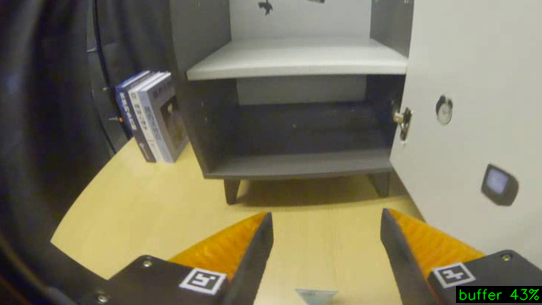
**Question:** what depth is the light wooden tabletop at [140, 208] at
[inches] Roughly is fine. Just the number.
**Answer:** 21

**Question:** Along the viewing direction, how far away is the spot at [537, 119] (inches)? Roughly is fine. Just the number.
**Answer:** 4

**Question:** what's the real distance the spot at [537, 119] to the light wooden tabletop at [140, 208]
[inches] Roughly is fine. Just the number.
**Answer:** 27

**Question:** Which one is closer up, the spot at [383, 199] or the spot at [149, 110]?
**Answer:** spot at [383, 199]

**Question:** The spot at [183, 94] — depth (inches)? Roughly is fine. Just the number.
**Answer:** 13

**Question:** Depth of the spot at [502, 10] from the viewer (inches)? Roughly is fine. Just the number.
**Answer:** 4

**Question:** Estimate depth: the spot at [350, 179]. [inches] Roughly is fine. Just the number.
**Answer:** 21

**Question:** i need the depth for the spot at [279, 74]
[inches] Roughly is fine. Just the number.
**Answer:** 13

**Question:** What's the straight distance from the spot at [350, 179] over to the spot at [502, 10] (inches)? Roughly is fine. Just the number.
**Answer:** 19

